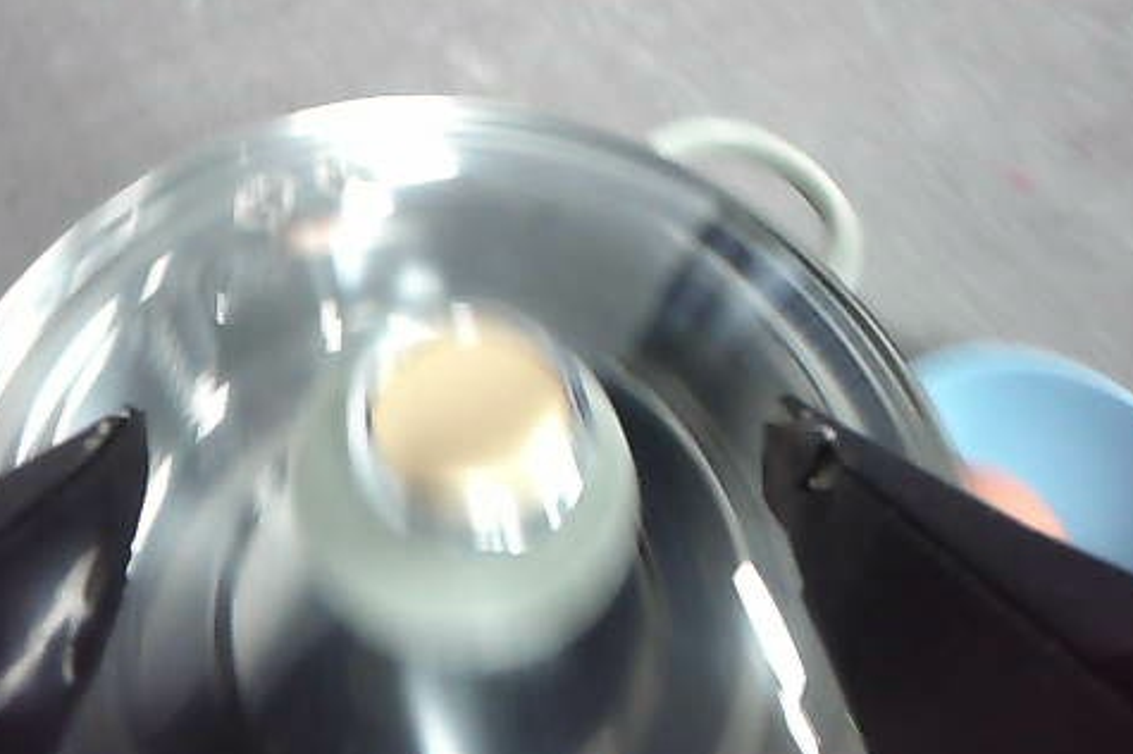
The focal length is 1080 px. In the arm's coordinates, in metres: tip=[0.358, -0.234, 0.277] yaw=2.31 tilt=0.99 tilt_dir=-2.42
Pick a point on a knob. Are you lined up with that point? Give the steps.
Knob: at (468, 468)
Going straight down, the gripper lands at: (449, 640)
Error right in the image ≈ 0.003 m
Error up in the image ≈ 0.023 m
Image right, in the arm's axes = (cos(yaw), sin(yaw)) = (cos(2.31), sin(2.31)) = (-0.674, 0.739)
Image up, in the arm's axes = (-sin(yaw), cos(yaw)) = (-0.739, -0.674)
Move = error right × image right + error up × image up = 0.003 × (-0.674, 0.739) + 0.023 × (-0.739, -0.674) = (-0.019, -0.013) m
Goal = tip + move = (0.358, -0.234) + (-0.019, -0.013) = (0.339, -0.247) m
Distance to move = √((-0.019)² + (-0.013)²) = 0.023 m
Lined up (within 0.02 m)? 0.023 ≥ 0.02, so no
